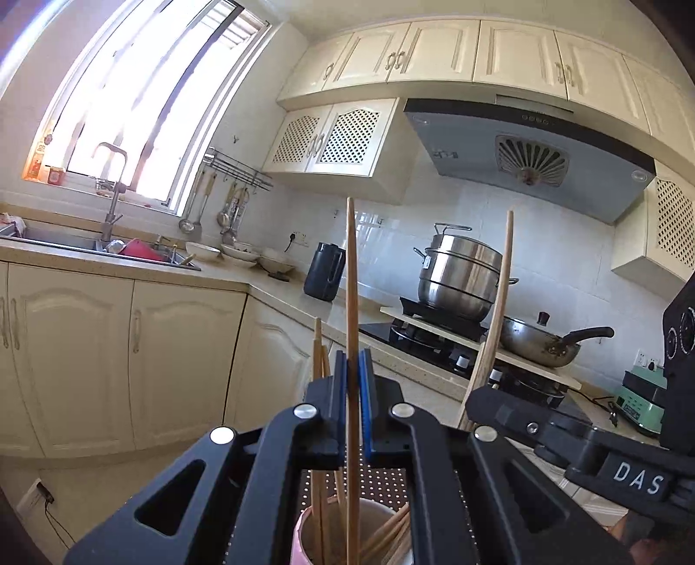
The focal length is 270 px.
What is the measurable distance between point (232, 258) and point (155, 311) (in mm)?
574

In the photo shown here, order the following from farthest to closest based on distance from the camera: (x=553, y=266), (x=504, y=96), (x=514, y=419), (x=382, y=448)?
(x=553, y=266)
(x=504, y=96)
(x=514, y=419)
(x=382, y=448)

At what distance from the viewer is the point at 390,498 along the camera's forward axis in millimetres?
256

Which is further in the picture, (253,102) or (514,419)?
(253,102)

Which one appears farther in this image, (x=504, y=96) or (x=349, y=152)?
(x=349, y=152)

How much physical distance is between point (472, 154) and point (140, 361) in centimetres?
130.3

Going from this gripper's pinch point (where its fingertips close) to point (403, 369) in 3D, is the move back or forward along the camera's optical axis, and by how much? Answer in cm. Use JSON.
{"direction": "forward", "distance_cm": 45.0}

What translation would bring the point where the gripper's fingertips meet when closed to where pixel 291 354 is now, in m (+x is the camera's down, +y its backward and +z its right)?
(0.155, -0.634, -0.171)

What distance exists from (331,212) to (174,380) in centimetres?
107.0

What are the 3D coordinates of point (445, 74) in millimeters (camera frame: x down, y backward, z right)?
(-807, -701, 357)

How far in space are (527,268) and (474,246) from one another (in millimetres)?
393

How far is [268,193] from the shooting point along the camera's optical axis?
1386 millimetres

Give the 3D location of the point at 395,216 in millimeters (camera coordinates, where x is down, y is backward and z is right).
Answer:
(-343, -1184, 213)

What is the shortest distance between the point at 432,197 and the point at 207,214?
1067 mm

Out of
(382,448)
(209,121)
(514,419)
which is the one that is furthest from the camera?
(209,121)

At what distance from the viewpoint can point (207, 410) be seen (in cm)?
83.9

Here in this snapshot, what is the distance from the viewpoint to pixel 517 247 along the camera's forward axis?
0.907 meters

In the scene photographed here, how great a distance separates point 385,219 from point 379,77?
66.7 centimetres

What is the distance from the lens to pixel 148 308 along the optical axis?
58.8 centimetres

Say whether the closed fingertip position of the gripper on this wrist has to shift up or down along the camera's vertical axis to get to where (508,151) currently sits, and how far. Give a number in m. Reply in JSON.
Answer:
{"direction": "up", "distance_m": 0.500}

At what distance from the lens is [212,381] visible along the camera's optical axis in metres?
0.832

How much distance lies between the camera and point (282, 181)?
1.373 meters

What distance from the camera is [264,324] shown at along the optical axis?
831 millimetres

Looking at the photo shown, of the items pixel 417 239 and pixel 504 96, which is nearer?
pixel 504 96

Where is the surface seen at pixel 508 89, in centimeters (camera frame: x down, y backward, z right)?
(-69.2, -59.3, 54.7)

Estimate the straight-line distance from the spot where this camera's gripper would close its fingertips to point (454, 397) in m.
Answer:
0.491

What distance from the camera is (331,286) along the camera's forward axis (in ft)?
3.404
